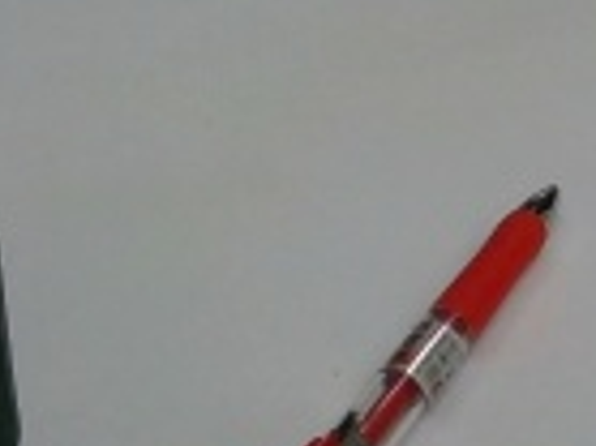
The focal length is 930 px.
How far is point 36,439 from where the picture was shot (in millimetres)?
191

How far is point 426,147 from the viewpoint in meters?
0.26

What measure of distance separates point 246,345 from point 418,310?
0.127 ft

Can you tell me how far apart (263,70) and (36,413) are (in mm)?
139

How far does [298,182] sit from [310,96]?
0.04 meters

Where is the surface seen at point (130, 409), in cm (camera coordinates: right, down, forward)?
(-3.4, 3.9, 19.5)

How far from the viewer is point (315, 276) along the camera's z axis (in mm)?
220

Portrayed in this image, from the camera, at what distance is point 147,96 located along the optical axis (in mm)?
292

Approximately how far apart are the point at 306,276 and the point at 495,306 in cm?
4.6

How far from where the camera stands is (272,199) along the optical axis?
24.5 cm

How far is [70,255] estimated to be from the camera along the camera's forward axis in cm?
23.6

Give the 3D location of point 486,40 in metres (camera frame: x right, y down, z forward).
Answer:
(0.062, -0.059, 0.299)

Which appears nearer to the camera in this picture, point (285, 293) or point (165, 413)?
point (165, 413)

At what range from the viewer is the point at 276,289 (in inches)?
8.60

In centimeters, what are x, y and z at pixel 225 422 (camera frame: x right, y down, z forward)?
(-1.4, 4.0, 19.0)

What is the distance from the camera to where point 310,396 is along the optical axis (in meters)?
0.19

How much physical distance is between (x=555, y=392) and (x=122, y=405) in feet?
0.29

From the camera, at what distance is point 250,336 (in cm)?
20.7

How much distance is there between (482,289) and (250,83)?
0.12 meters
